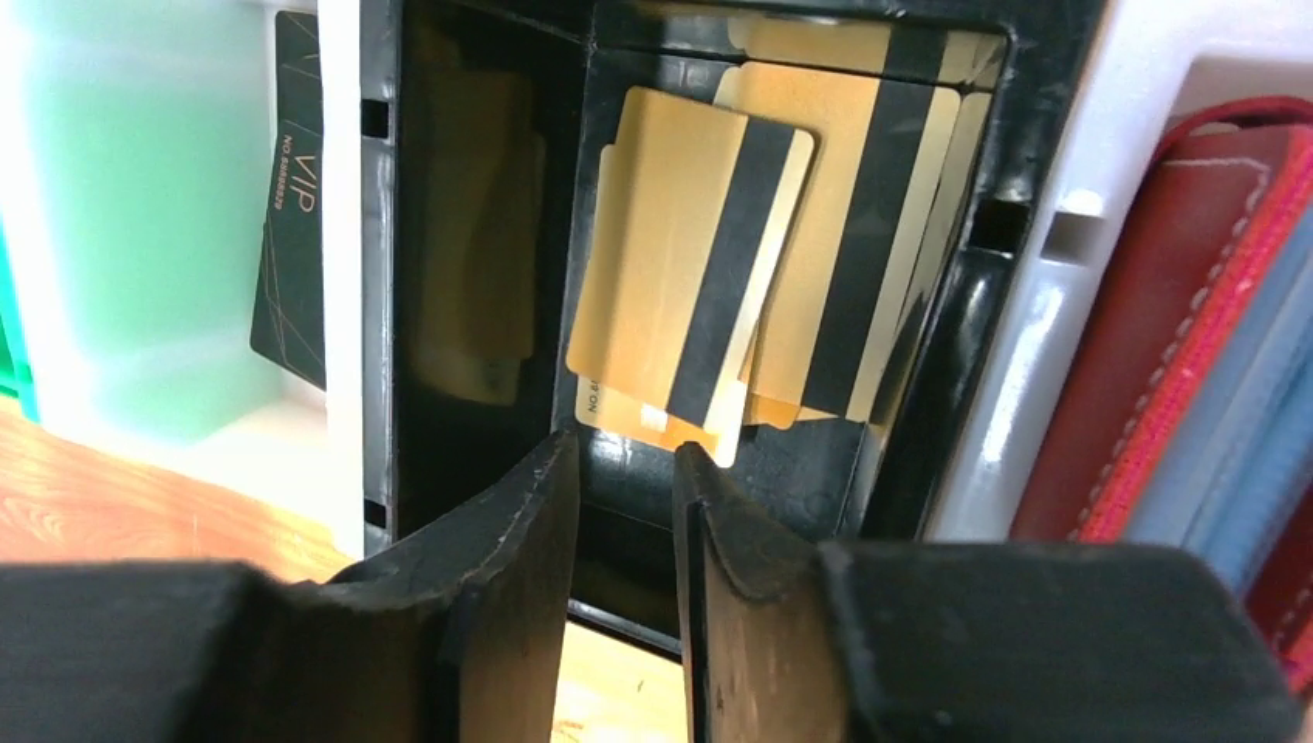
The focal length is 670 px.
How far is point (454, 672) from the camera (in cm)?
6.1
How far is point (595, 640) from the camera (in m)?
0.250
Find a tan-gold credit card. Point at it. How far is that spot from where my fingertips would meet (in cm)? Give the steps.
Where the fingertips would meet: at (623, 448), depth: about 14.9 cm
Tan-gold credit card: at (703, 163), depth: about 17.7 cm
Ahead = object depth - fingertip depth = 17.7 - 14.9 = 2.8 cm
Right of the fingertips: about 2.0 cm
Down from the fingertips: about -7.2 cm
Total distance = sqrt(ahead^2 + right^2 + down^2) = sqrt(2.8^2 + 2.0^2 + (-7.2)^2) = 8.0 cm
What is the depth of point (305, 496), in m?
0.230
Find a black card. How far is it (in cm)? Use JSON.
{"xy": [288, 290], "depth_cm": 22.7}
